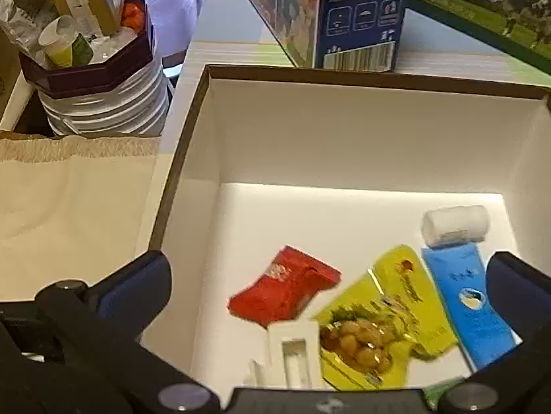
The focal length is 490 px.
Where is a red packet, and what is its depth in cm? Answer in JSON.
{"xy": [287, 286], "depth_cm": 30.8}
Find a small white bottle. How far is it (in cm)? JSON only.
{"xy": [455, 225], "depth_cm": 35.6}
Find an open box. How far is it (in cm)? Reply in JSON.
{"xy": [362, 128], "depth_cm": 35.5}
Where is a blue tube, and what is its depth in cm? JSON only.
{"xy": [471, 306], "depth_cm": 32.1}
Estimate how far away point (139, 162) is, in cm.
76.3
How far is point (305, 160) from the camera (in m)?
0.377
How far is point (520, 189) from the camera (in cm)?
37.3
